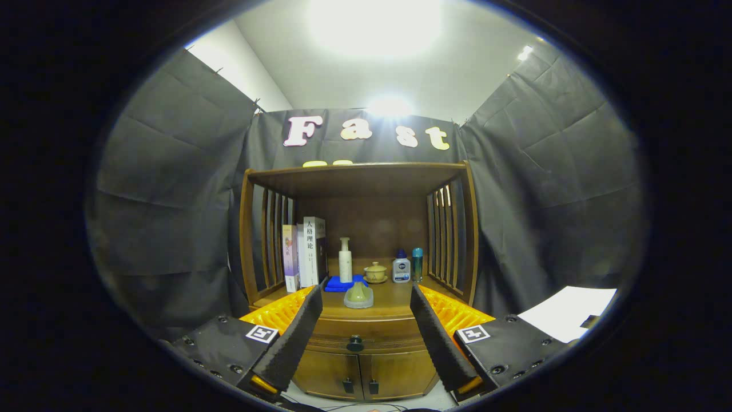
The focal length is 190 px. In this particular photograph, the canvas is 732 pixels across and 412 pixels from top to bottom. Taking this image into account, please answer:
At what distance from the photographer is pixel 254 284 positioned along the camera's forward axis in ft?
1.242

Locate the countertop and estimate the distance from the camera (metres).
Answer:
(389, 298), 0.471 metres

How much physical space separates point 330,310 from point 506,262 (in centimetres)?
100.9

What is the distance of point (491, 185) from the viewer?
3.727 feet

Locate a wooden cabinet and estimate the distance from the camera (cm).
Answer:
(360,189), 60.0 cm

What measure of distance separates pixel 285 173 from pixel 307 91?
216.9 cm

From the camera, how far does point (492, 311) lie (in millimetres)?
823

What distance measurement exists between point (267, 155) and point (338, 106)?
4.649ft

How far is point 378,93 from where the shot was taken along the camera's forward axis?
1839mm

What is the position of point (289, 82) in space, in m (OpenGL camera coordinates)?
(-0.971, 1.807, -1.519)

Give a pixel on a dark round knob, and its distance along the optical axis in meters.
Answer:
[355, 344], 0.280 meters

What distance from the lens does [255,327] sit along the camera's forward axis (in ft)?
0.201

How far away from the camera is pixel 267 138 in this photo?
115.2 centimetres

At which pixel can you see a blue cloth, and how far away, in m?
(338, 286), 0.532 m

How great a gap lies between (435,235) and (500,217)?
0.706m

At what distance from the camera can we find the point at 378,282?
0.602m

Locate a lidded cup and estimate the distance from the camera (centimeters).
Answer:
(375,272), 60.4 centimeters

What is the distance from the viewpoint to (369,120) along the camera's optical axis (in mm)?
1429

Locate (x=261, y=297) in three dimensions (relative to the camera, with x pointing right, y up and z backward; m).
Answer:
(-0.295, -0.259, -0.398)

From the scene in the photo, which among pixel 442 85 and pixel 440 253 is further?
pixel 442 85

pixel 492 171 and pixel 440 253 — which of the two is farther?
pixel 492 171

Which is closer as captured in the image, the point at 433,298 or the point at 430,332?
the point at 430,332

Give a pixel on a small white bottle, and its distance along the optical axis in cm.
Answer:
[402, 269], 61.0 cm
